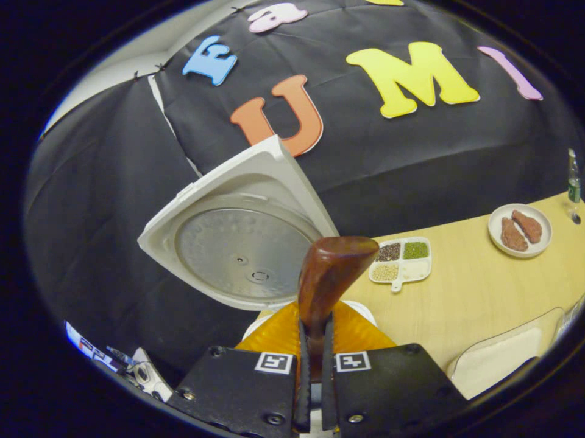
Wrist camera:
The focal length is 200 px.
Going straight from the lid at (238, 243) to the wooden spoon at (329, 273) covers 136 mm.
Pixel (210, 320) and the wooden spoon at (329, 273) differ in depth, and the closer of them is the wooden spoon at (329, 273).
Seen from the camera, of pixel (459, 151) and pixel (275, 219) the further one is pixel (459, 151).
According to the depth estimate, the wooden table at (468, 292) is 248 mm from the camera.
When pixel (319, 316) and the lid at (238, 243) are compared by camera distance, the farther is the lid at (238, 243).
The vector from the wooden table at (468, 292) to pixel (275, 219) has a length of 419 mm.
